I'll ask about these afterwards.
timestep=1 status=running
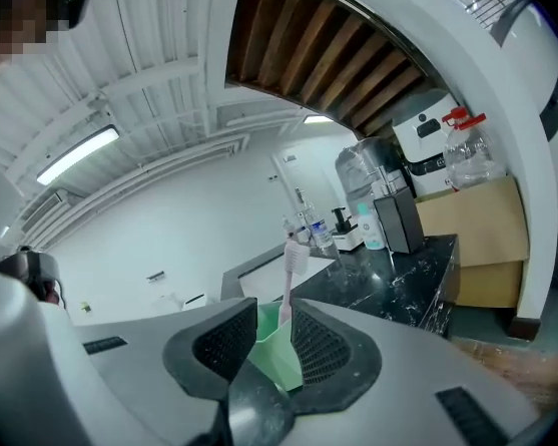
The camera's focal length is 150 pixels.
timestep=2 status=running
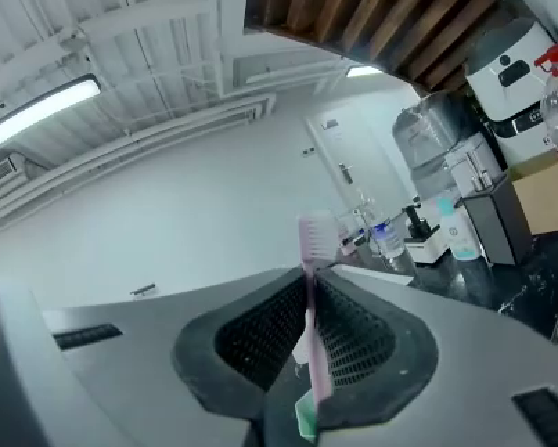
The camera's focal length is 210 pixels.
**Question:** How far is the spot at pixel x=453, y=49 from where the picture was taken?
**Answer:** About 1.08 metres.

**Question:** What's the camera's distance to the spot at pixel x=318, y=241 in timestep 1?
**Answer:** About 0.59 metres.

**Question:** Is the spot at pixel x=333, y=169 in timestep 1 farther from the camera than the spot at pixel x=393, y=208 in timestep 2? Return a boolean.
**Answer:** True

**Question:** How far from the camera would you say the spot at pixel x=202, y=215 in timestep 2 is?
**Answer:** About 2.51 metres.

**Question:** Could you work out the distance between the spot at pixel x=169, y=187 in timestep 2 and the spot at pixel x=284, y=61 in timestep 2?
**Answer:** About 2.15 metres.

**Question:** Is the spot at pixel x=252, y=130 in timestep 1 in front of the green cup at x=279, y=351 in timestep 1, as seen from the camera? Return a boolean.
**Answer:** False

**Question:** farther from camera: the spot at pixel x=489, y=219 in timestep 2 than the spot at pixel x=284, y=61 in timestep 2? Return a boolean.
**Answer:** False

